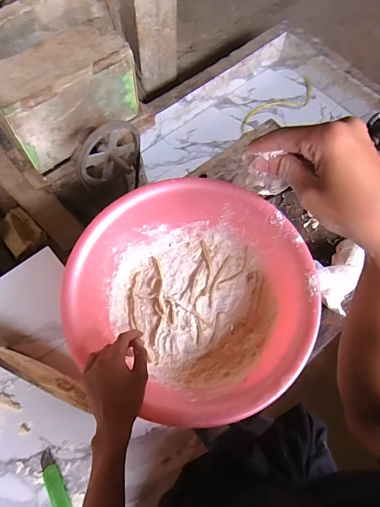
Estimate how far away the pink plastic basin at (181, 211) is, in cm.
61.9
